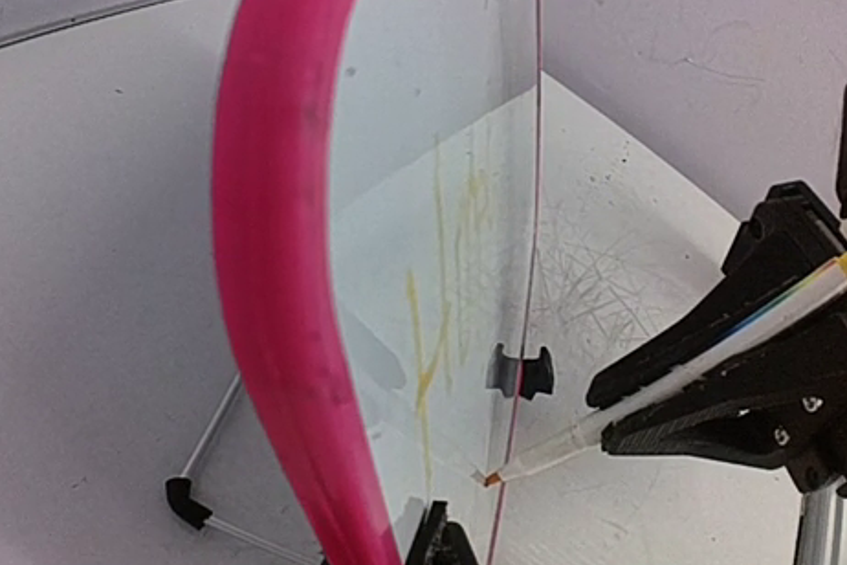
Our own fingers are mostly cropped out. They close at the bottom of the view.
**Question:** How big a vertical shift, in the gripper's own frame, aims the gripper at the marker seen at [831, 281]? (in cm)
**Answer:** 0.6 cm up

**Question:** how much do we shift the wrist sideways to center the fingers on the marker seen at [831, 281]
(in cm)
**Answer:** 12.8 cm right

**Question:** Please estimate how far the marker seen at [831, 281] lies ahead of the gripper tips along its pointing axis. (in cm)
**Answer:** Around 7.3 cm

